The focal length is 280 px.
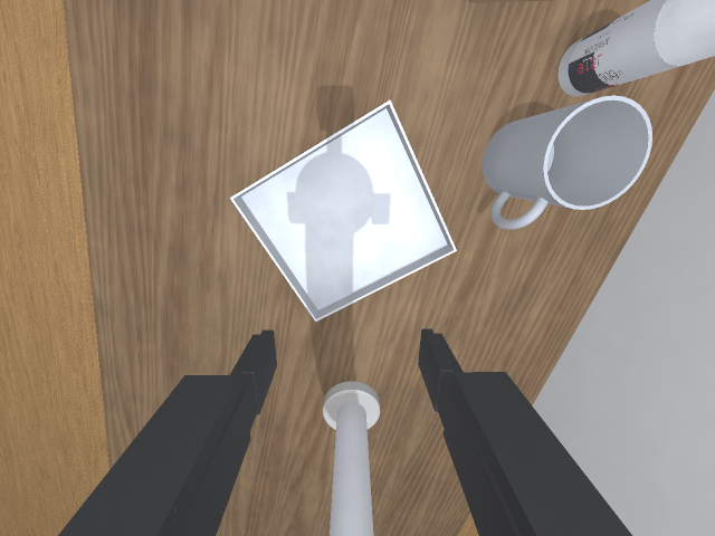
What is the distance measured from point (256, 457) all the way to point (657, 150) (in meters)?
0.73

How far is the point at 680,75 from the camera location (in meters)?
0.30

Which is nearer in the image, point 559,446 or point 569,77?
point 559,446

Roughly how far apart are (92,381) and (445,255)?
78.47 inches

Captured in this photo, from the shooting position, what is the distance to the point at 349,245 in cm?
35.8

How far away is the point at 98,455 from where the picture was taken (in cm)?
166.6

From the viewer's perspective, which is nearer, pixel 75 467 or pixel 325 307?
pixel 325 307

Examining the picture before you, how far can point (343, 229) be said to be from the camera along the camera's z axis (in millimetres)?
351

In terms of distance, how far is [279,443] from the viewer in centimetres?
48.1

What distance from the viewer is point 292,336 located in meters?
0.41

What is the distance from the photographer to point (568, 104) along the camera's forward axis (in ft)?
1.02

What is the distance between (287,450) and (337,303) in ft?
1.01

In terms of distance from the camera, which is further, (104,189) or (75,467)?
(75,467)

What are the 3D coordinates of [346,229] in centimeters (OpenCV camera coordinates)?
(-1.3, -4.8, 35.1)

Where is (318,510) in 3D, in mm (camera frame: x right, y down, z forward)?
(-75, 474, 544)

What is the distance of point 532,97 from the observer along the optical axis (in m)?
0.31

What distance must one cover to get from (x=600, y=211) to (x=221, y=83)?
47.2 centimetres
